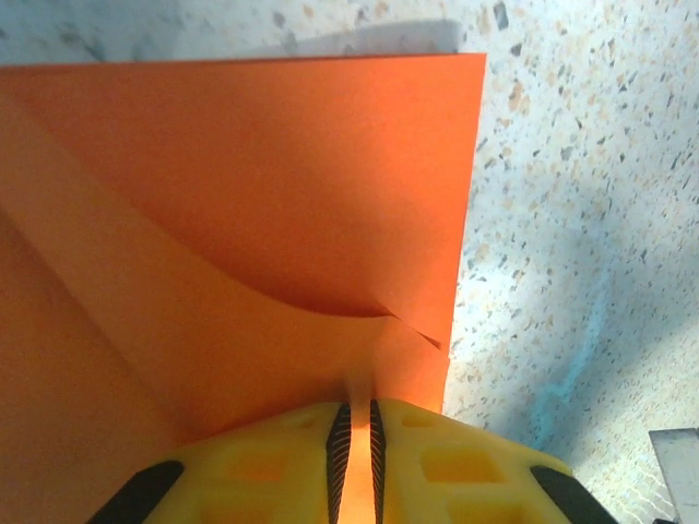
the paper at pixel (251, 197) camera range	0.063 m
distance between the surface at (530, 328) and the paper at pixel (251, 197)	0.095 m
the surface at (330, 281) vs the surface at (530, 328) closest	the surface at (330, 281)
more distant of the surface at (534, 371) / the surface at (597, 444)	the surface at (597, 444)
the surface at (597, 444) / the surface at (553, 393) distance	0.078 m
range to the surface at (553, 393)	0.149 m
